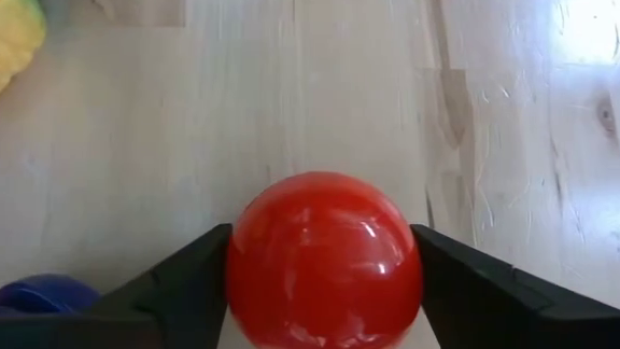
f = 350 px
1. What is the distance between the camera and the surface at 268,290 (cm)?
8.0 cm
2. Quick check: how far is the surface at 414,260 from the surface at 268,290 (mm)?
37 mm
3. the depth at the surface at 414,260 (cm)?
8.9 cm
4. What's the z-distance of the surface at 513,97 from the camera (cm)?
14.7 cm
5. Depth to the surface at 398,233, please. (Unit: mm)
88 mm
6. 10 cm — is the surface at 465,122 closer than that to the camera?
nope
